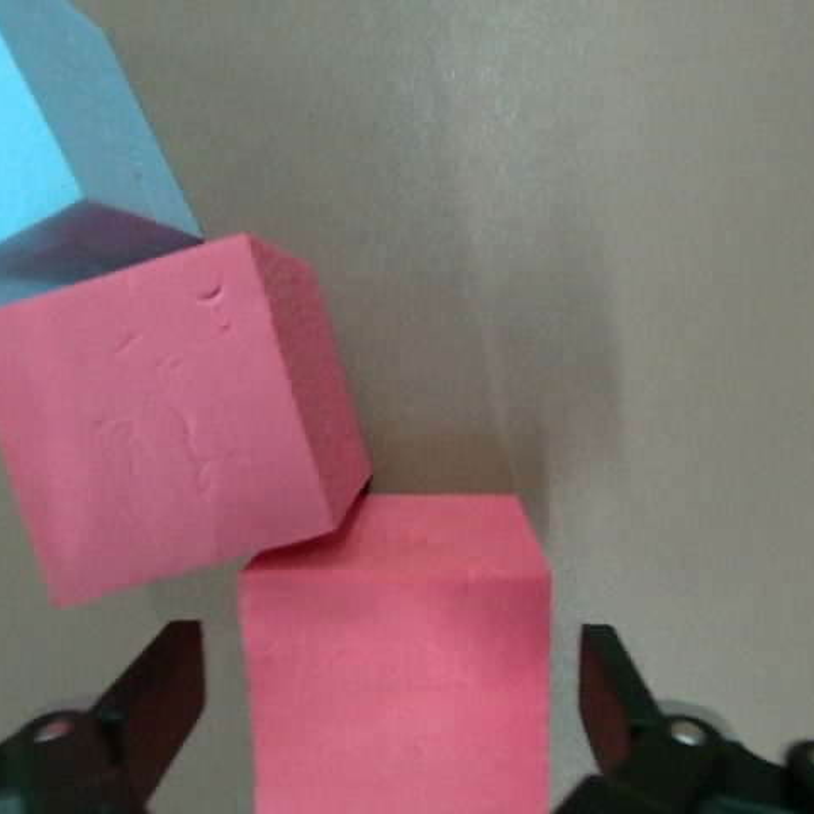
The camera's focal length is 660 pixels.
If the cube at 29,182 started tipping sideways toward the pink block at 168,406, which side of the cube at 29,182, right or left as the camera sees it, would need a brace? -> Right
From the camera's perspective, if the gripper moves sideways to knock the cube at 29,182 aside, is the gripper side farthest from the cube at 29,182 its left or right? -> Right
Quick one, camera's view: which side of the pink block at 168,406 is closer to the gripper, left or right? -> Right
